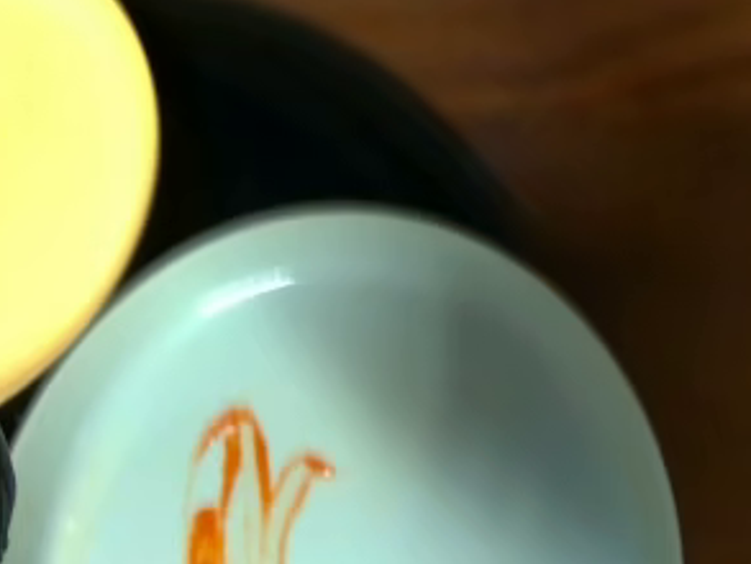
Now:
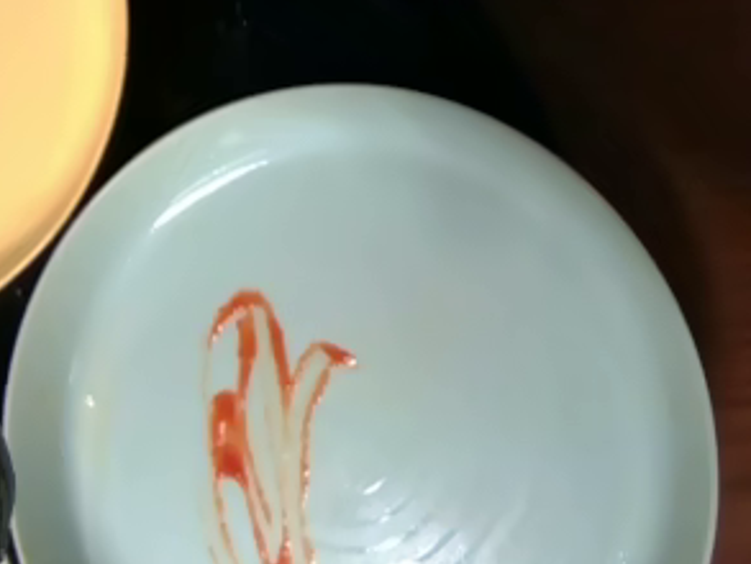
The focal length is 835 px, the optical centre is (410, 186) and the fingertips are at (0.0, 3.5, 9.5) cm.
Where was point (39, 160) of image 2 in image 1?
[57, 295]
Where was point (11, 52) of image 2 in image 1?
[50, 200]
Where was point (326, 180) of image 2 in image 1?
[323, 303]
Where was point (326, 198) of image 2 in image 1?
[321, 319]
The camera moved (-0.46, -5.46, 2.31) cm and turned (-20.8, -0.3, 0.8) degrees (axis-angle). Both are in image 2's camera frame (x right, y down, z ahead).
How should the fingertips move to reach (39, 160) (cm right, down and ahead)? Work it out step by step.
Same point in image 1: (57, 295)
Lens distortion: small
Corrected for the turn = (57, 295) rotated by (20.8, 0.3, -0.8) degrees = (55, -7)
Shift in y = -7 − 160 = -167 px
Pixels from centre = -7 − 186 = -193 px
Depth = (focal length × move down − pixels from centre × move ahead) ÷ shift = (835 × (-5.46) − (-193) × 2.31) ÷ (-167) = (-4559.1 − (-445.83)) ÷ (-167) = -4113.27 ÷ (-167) = 24.6 cm
Right of the camera = (x − centre x) × depth ÷ focal length = (39 − 410) × 24.6 ÷ 835 = -10.9 cm
Down from the camera = (y − centre y) × depth ÷ focal length = (160 − 186) × 24.6 ÷ 835 = -0.8 cm
Offset = (right, down, depth) − fingertips = (-10.9, -0.8, 24.6) − (0.0, 3.5, 9.5) = (-10.9, -4.3, 15.1) cm
Between the fingers? no
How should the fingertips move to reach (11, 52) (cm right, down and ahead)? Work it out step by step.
Same point in image 1: (50, 200)
Lens distortion: small
Corrected for the turn = (50, 200) rotated by (20.8, 0.3, -0.8) degrees = (31, -109)
Shift in y = -109 − 52 = -161 px
Pixels from centre = -109 − 186 = -295 px
Depth = (focal length × move down − pixels from centre × move ahead) ÷ shift = (835 × (-5.46) − (-295) × 2.31) ÷ (-161) = (-4559.1 − (-681.45)) ÷ (-161) = -3877.65 ÷ (-161) = 24.1 cm
Right of the camera = (x − centre x) × depth ÷ focal length = (11 − 410) × 24.1 ÷ 835 = -11.5 cm
Down from the camera = (y − centre y) × depth ÷ focal length = (52 − 186) × 24.1 ÷ 835 = -3.9 cm
Offset = (right, down, depth) − fingertips = (-11.5, -3.9, 24.1) − (0.0, 3.5, 9.5) = (-11.5, -7.4, 14.6) cm
Between the fingers? no
